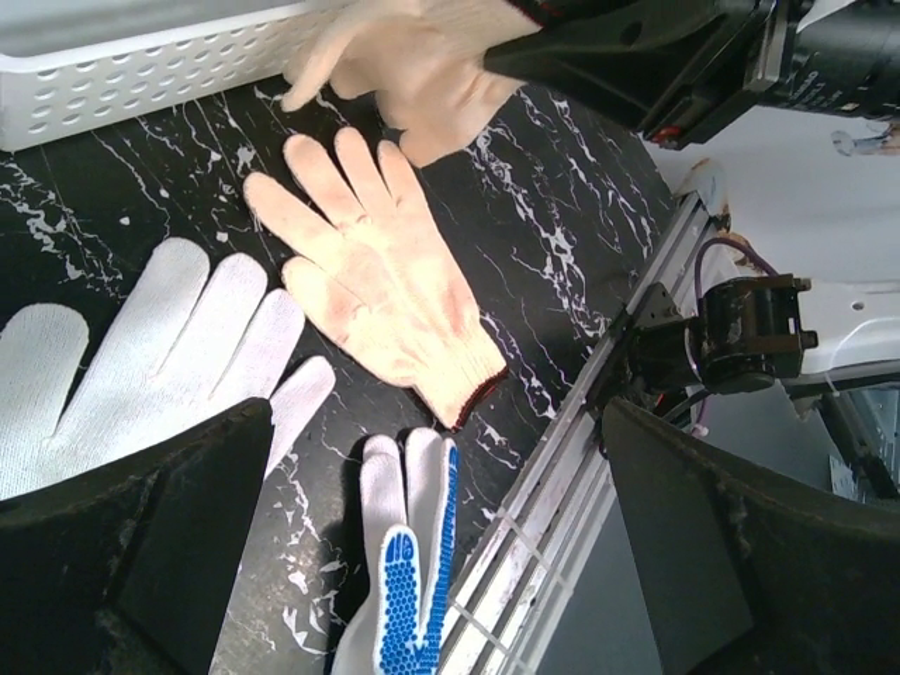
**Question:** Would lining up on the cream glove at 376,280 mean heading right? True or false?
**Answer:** False

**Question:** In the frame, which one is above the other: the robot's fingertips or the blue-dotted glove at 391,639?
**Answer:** The robot's fingertips

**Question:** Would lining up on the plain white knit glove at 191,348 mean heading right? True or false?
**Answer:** False

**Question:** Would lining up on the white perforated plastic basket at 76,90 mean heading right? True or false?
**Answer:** False

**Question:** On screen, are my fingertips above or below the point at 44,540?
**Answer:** Above

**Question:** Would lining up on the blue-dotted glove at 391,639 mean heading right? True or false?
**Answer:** False

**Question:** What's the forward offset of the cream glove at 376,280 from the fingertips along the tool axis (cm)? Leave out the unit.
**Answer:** 17.8

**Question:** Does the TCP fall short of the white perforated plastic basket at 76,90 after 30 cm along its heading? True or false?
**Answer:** False

